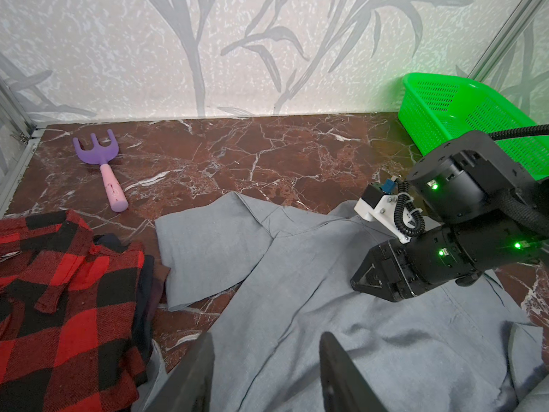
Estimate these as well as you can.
Question: The red-and-black plaid shirt seen at (36, 357) right or left of gripper?
A) right
B) left
Answer: B)

Question: Would you say the red-and-black plaid shirt seen at (36, 357) is closer to the viewer than the pink handle, or farther from the viewer?
A) farther
B) closer
Answer: B)

Question: So in this frame, is the pink handle off to the left or the right of the gripper?
A) right
B) left
Answer: B)

Question: To land on the red-and-black plaid shirt seen at (36, 357), should the pink handle move up or down on screen?
A) up
B) down
Answer: B)

